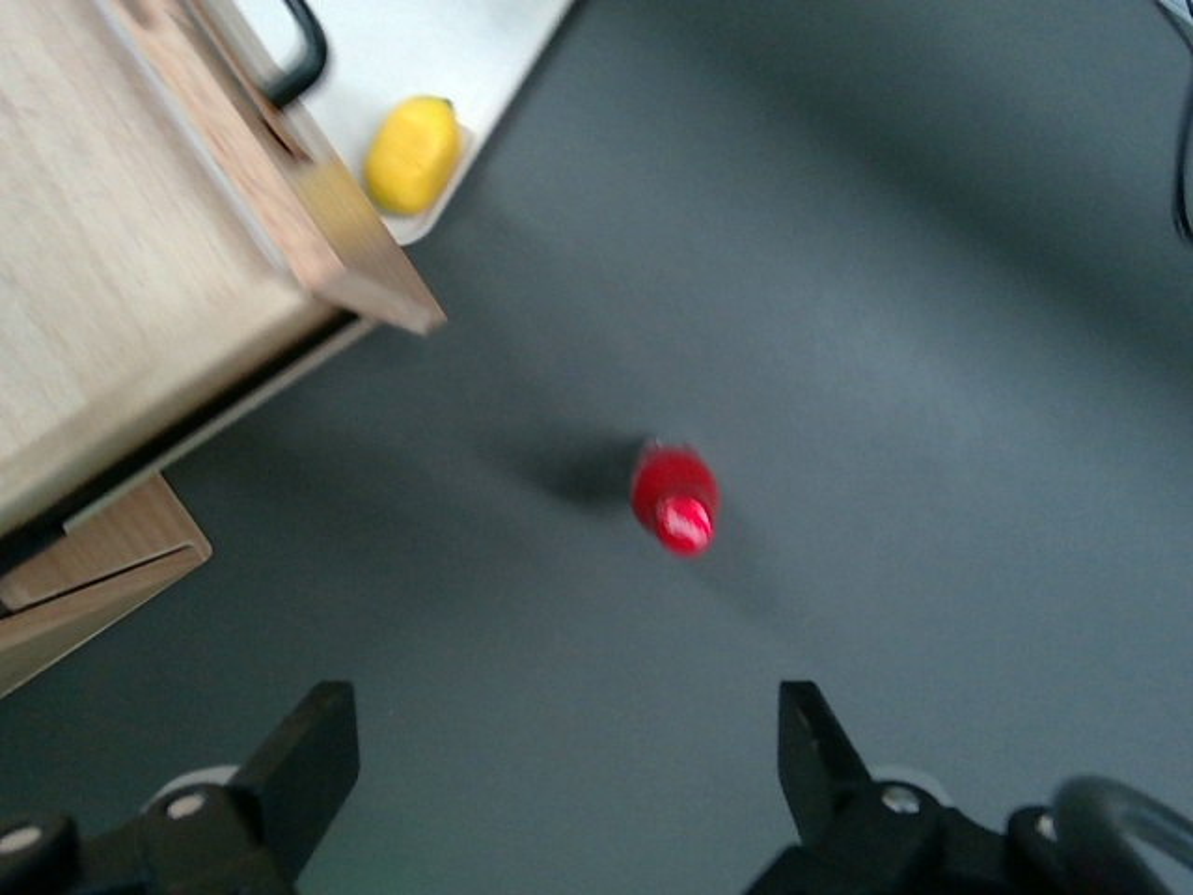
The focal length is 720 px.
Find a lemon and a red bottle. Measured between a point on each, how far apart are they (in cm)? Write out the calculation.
Lemon: at (412, 157), depth ≈ 47.0 cm
Red bottle: at (673, 489), depth ≈ 37.4 cm
Gap in the image plane ≈ 26.7 cm
Depth gap = 47.0 - 37.4 = 9.6 cm
Straight-line distance = sqrt(gap in the image plane^2 + depth gap^2) = sqrt(26.7^2 + 9.6^2) = 28.4 cm
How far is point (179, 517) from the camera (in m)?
0.539
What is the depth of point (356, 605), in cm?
55.8
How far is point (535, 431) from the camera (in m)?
0.538
